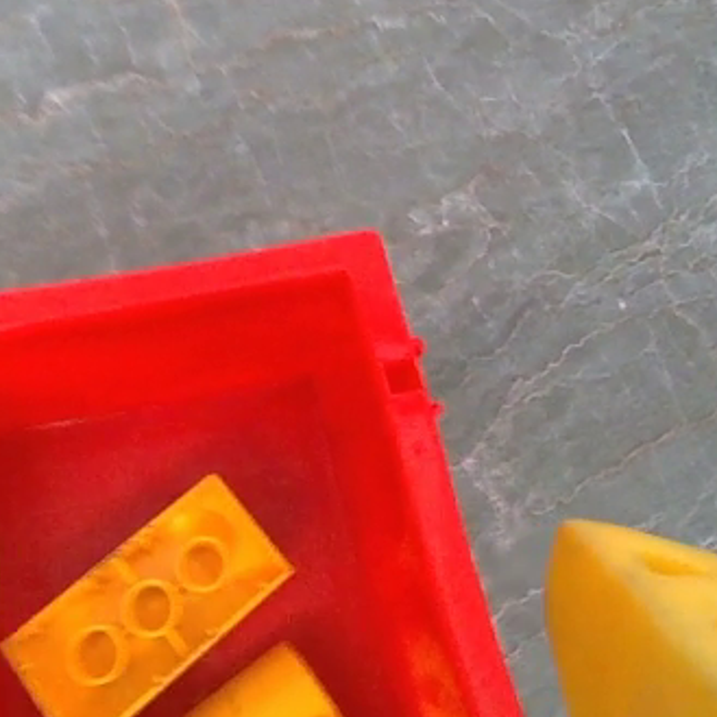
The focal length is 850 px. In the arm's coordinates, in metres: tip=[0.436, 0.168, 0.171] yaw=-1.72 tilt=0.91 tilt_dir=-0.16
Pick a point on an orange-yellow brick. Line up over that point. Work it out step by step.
Orange-yellow brick: at (127, 628)
Where the gripper would land: (267, 618)
Gap right in the image ≈ -0.033 m
Gap up in the image ≈ -0.004 m
Image right, in the arm's axes = (cos(yaw), sin(yaw)) = (cos(-1.72), sin(-1.72)) = (-0.149, -0.989)
Image up, in the arm's axes = (-sin(yaw), cos(yaw)) = (0.989, -0.149)
Move = gap right * image right + gap up * image up = -0.033 * (-0.149, -0.989) + (-0.004) * (0.989, -0.149) = (0.001, 0.033) m
New position = tip + move = (0.436, 0.168) + (0.001, 0.033) = (0.437, 0.201) m
Length of the move = sqrt(0.001^2 + 0.033^2) = 0.033 m
Lined up before moving (within 0.02 m)? 0.033 >= 0.02, so no
